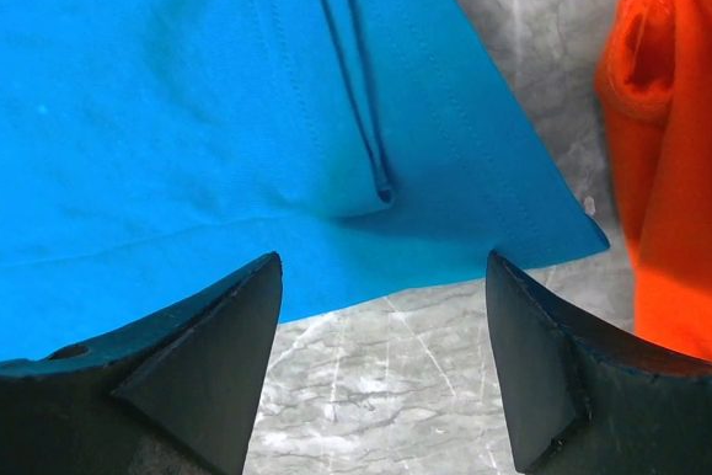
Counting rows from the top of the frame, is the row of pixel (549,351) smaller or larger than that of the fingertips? larger
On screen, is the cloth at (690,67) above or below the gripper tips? above
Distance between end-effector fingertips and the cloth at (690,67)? 3.8 inches
